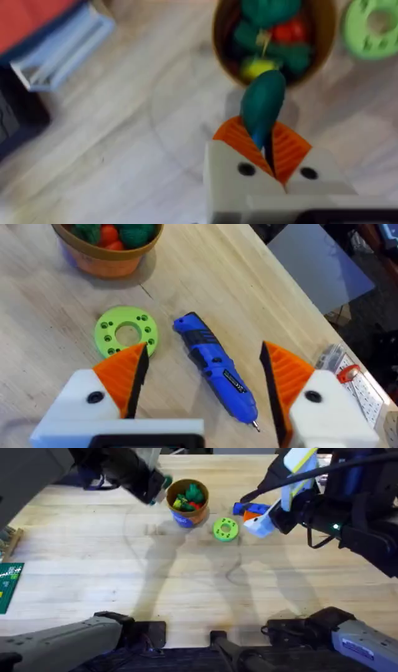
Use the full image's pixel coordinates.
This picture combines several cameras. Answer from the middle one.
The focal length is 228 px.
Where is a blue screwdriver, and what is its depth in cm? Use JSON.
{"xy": [214, 370], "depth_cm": 35.4}
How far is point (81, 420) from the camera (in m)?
0.101
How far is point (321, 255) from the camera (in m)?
1.304
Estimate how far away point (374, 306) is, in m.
2.315
